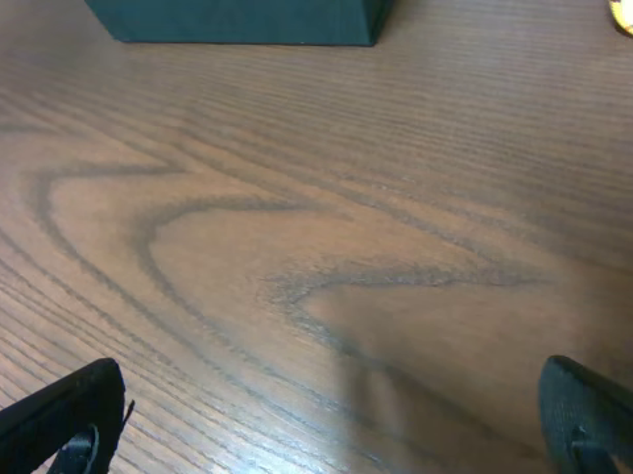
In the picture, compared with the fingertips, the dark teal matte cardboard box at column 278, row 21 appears higher.
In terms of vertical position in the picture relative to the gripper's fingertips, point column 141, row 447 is further down.
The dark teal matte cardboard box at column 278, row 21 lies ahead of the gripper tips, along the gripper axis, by 21.0 centimetres.
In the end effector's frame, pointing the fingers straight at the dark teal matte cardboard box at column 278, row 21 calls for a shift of 2.9 centimetres to the left and 8.2 centimetres up.
